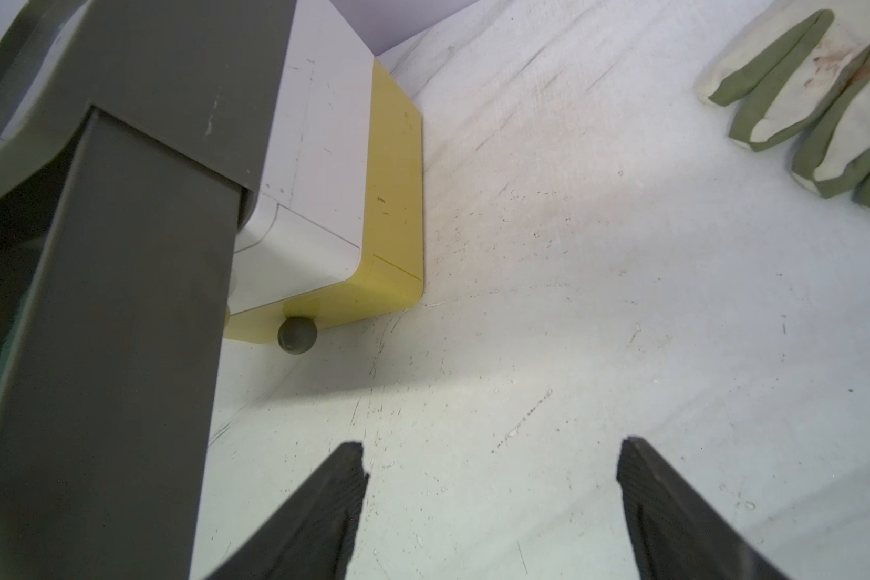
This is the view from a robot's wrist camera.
**left or right to line up w/ the work glove at pixel <863, 113>?**
Right.

**Along the direction of approach, how far does the work glove at pixel <863, 113> lie ahead of the tips?**
0.146 m.

**Does the hand have to go higher or lower in its camera image to point at the work glove at pixel <863, 113>?**
Up.

